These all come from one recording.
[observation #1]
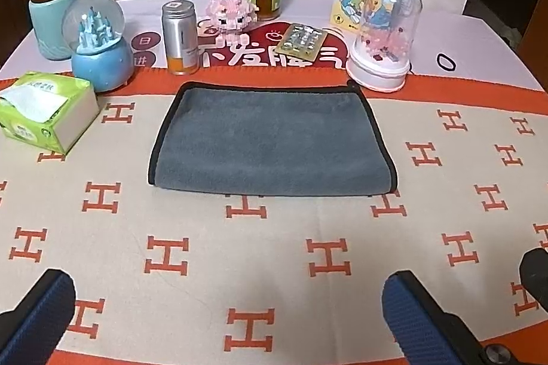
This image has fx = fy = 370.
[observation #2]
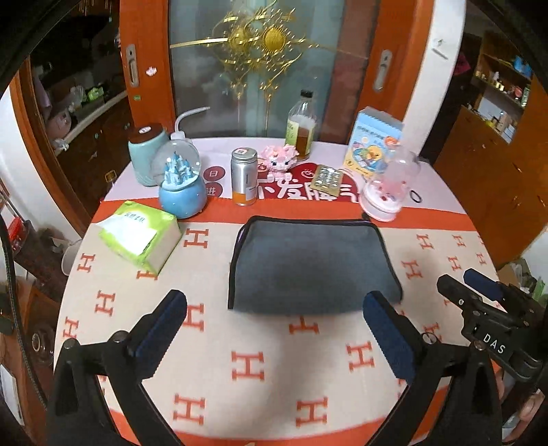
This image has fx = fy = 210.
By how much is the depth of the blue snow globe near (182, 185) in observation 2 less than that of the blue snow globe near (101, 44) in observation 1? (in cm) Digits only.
15.5
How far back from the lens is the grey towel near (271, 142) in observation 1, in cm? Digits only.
47.0
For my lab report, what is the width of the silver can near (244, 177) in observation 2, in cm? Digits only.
5.1
